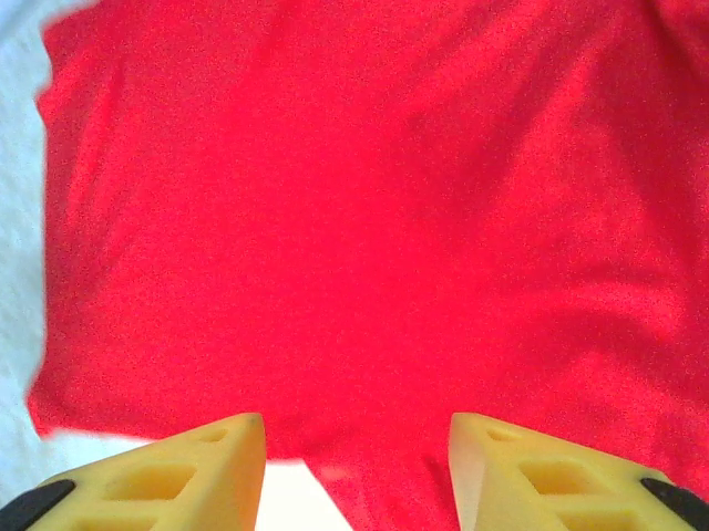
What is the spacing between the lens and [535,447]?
0.073m

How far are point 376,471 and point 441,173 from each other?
0.173 metres

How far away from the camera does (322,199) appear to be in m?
0.279

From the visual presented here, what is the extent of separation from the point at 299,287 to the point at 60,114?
0.419 meters

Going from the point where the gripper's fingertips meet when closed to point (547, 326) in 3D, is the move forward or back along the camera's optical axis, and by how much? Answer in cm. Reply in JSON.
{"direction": "forward", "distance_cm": 10.9}

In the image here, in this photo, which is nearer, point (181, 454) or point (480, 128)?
point (181, 454)

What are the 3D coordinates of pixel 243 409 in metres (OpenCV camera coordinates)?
(-0.080, 0.101, 0.313)

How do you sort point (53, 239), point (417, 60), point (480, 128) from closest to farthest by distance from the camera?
point (480, 128)
point (417, 60)
point (53, 239)

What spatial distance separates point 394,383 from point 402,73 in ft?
0.586

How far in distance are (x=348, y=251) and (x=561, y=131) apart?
0.131 meters

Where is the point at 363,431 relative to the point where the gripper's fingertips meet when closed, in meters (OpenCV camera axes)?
(0.005, 0.060, 0.162)

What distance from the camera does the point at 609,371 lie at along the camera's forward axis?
18.8cm

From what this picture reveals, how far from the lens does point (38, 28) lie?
552mm

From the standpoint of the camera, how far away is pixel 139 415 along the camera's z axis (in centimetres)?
38.6

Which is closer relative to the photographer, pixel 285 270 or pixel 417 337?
pixel 417 337

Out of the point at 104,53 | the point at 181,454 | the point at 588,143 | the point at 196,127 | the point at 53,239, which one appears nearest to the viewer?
the point at 181,454

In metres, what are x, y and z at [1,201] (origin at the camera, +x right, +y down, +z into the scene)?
(-0.491, -0.095, 0.600)

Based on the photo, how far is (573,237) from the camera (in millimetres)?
199

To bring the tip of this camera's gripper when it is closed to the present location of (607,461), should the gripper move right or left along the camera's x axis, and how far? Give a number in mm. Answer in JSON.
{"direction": "right", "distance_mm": 40}

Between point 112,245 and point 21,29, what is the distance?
40.1 centimetres

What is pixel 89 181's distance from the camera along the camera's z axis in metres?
0.456

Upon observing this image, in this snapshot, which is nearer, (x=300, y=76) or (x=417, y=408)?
(x=417, y=408)

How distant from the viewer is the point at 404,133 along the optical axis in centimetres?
24.9

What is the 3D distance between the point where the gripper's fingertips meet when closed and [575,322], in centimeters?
14.4

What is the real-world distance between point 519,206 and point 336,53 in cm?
15.8

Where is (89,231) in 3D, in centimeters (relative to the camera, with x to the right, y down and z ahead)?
(-27.8, -4.0, 45.2)

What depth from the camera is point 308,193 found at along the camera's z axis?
28.7 centimetres
